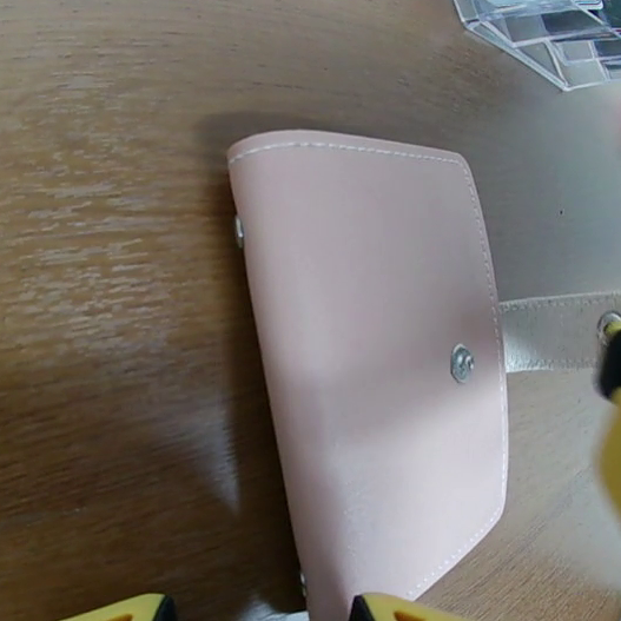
I need to move sideways to line up with the pink card holder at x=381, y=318, and the move is 2 centimeters to the right.
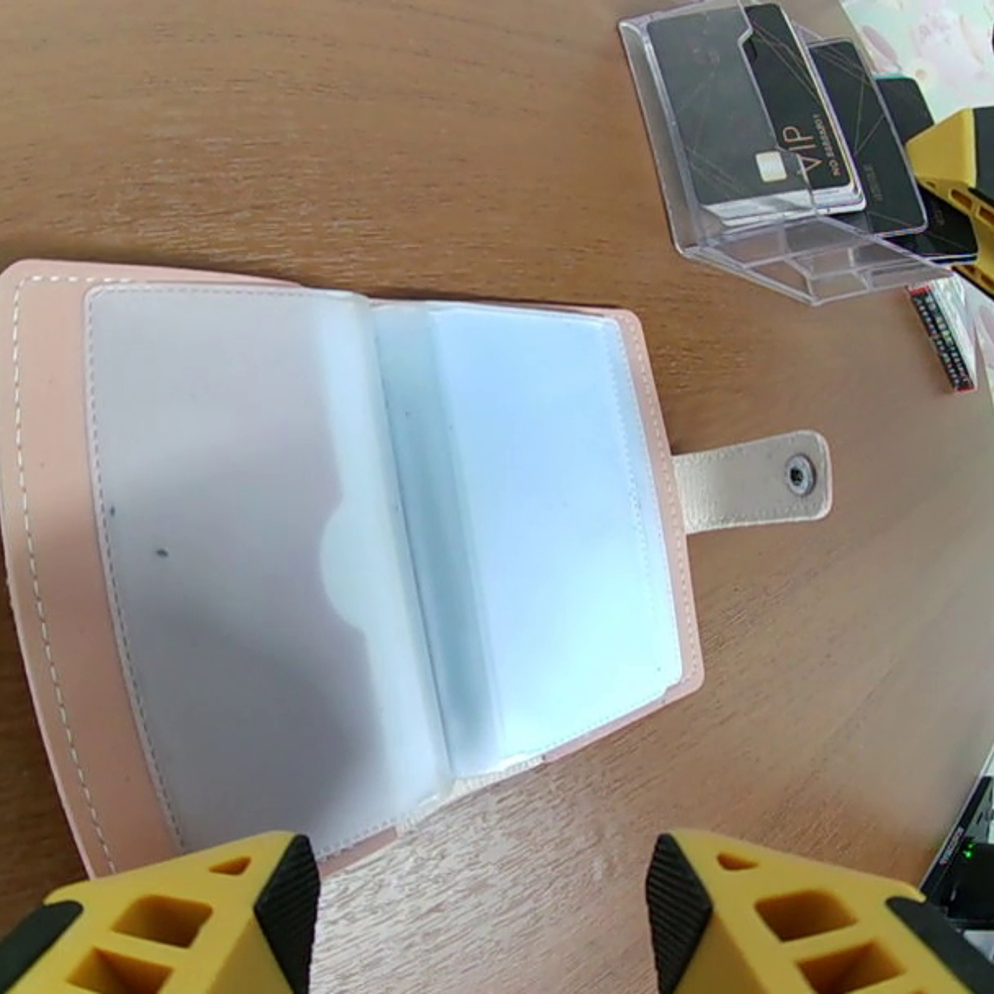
I need to move sideways to line up with the black VIP credit card at x=947, y=239, and the move is 17 centimeters to the right.
